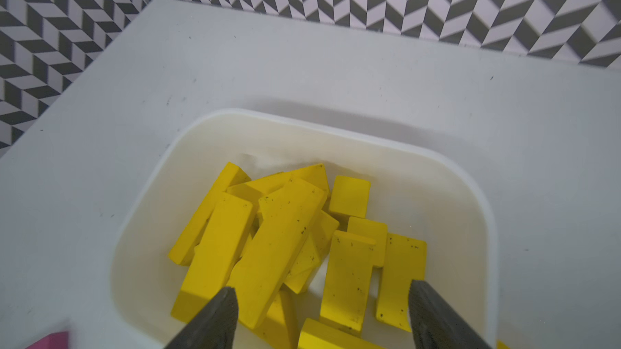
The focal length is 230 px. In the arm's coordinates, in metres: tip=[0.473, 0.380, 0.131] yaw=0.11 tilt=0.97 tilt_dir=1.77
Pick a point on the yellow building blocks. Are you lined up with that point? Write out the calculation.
Yellow building blocks: at (283, 234)
Going straight down, the gripper lands at: (327, 297)
Offset right in the image ~ -0.027 m
Offset up in the image ~ 0.034 m
Image right, in the arm's axes = (cos(yaw), sin(yaw)) = (cos(0.11), sin(0.11)) = (0.994, 0.110)
Image up, in the arm's axes = (-sin(yaw), cos(yaw)) = (-0.110, 0.994)
Move = offset right * image right + offset up * image up = -0.027 * (0.994, 0.110) + 0.034 * (-0.110, 0.994) = (-0.031, 0.031) m
Goal = tip + move = (0.473, 0.380) + (-0.031, 0.031) = (0.442, 0.411) m
Distance to move = sqrt((-0.031)**2 + 0.031**2) = 0.044 m
Lined up (within 0.02 m)? 0.044 >= 0.02, so no
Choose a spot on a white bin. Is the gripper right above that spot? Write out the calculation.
White bin: at (300, 134)
Going straight down, the gripper lands at: (327, 297)
Offset right in the image ~ -0.015 m
Offset up in the image ~ 0.107 m
Image right, in the arm's axes = (cos(yaw), sin(yaw)) = (cos(0.11), sin(0.11)) = (0.994, 0.110)
Image up, in the arm's axes = (-sin(yaw), cos(yaw)) = (-0.110, 0.994)
Move = offset right * image right + offset up * image up = -0.015 * (0.994, 0.110) + 0.107 * (-0.110, 0.994) = (-0.027, 0.105) m
Goal = tip + move = (0.473, 0.380) + (-0.027, 0.105) = (0.446, 0.485) m
Distance to move = sqrt((-0.027)**2 + 0.105**2) = 0.108 m
Lined up (within 0.02 m)? 0.108 >= 0.02, so no
